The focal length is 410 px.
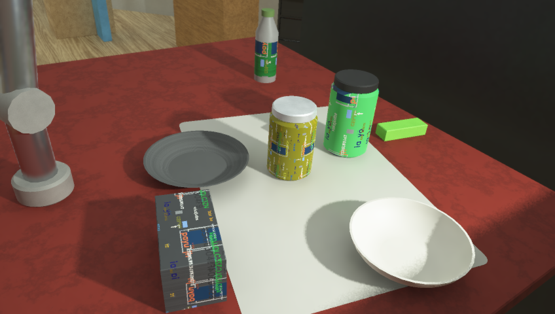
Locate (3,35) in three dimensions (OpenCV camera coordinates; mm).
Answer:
(-321, -142, 484)

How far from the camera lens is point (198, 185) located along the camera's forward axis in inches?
25.28

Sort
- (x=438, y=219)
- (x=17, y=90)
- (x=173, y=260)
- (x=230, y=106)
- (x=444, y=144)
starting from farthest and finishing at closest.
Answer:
(x=230, y=106)
(x=444, y=144)
(x=438, y=219)
(x=17, y=90)
(x=173, y=260)

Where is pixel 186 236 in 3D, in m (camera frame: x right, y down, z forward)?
(-0.103, 0.089, 0.465)

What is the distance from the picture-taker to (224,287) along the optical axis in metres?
0.464

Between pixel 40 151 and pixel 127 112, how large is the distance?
296 millimetres

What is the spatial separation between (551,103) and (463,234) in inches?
17.87

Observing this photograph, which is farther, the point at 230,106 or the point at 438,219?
the point at 230,106

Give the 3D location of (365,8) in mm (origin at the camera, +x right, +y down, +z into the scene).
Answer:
(247, -418, 1159)

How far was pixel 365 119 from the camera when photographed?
709mm

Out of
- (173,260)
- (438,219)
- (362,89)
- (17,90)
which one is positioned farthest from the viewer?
(362,89)

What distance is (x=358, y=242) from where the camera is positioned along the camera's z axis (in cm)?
54.6

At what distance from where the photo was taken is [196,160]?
2.326 feet

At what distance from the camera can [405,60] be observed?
1090 mm

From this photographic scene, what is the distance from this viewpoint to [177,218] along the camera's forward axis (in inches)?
19.25

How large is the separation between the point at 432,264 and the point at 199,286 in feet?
0.992

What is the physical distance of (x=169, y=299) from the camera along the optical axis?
0.449 metres

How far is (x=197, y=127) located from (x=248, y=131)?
10.1 cm

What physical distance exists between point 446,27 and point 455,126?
9.31 inches

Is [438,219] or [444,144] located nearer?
[438,219]

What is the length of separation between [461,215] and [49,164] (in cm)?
61.4

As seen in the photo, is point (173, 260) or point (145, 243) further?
point (145, 243)

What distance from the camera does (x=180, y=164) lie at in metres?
0.696
